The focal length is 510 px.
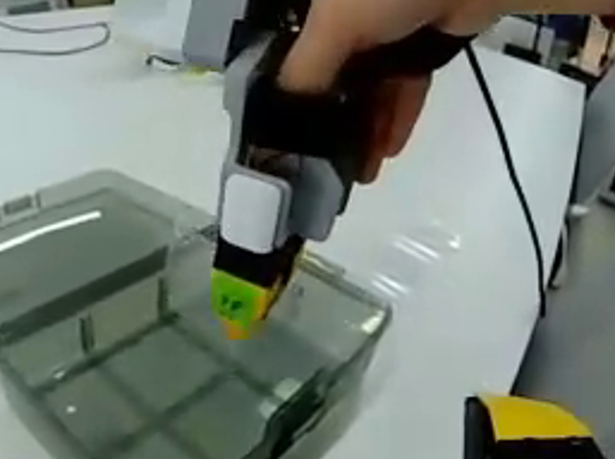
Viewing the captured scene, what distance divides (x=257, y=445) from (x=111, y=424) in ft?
0.267

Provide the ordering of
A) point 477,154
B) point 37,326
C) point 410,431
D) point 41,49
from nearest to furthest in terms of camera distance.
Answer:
1. point 37,326
2. point 410,431
3. point 477,154
4. point 41,49

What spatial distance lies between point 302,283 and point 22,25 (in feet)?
3.204

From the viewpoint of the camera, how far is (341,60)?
0.165 meters

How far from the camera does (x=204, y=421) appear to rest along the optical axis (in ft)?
0.744

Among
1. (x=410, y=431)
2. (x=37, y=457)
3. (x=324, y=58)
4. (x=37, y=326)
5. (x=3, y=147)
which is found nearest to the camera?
(x=324, y=58)

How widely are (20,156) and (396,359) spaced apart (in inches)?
14.41

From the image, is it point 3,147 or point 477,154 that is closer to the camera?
point 3,147

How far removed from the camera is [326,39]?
15.9 cm

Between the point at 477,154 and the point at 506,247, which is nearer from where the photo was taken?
the point at 506,247

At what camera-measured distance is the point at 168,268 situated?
26.3cm

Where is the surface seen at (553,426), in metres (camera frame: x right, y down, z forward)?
(0.057, 0.044, 0.098)

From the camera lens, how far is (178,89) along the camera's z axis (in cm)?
64.3

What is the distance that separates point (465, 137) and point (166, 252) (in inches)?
21.46

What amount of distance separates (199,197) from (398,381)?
22.4 cm

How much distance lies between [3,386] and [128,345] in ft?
0.235

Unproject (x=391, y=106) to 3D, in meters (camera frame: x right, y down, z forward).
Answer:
(0.036, -0.050, 0.202)

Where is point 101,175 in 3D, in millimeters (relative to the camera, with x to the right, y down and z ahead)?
(-149, -39, 345)

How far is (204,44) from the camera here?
0.520 feet

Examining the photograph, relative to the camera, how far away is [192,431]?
22.1cm

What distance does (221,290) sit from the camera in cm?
20.7

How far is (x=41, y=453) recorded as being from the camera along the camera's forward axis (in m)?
0.186
